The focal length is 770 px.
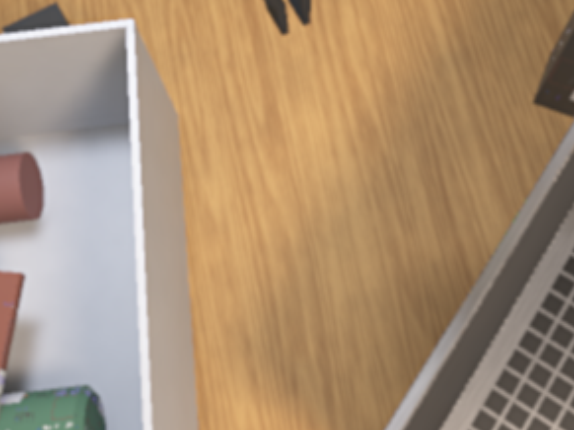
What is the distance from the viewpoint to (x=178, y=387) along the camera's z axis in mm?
576

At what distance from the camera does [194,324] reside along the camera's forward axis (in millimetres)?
665

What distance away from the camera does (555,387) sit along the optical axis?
61.9cm

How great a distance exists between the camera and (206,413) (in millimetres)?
643

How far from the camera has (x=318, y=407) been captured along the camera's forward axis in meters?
0.639

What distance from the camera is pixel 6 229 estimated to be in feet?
2.284

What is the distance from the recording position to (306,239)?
680mm

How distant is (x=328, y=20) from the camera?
74.1 centimetres
